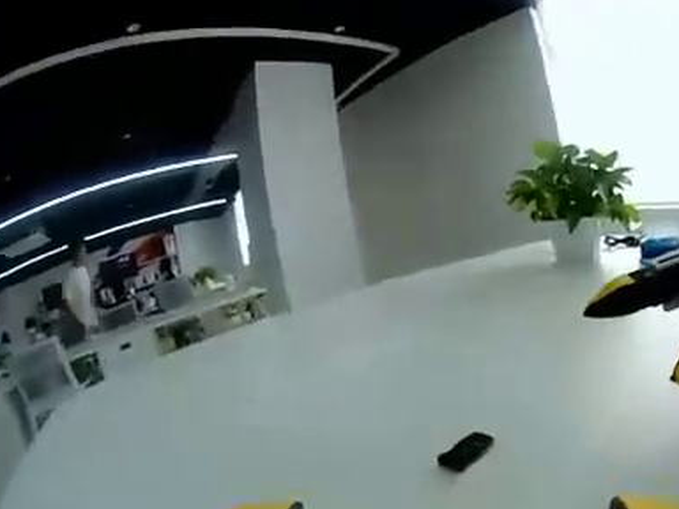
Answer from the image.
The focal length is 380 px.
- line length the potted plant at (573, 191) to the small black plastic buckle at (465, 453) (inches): 34.4
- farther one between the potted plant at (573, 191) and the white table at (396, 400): potted plant
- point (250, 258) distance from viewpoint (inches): 136.5
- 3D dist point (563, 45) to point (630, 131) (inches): 32.1
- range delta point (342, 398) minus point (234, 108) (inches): -117.4
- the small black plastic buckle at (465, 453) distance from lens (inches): 8.4
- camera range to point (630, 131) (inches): 68.4
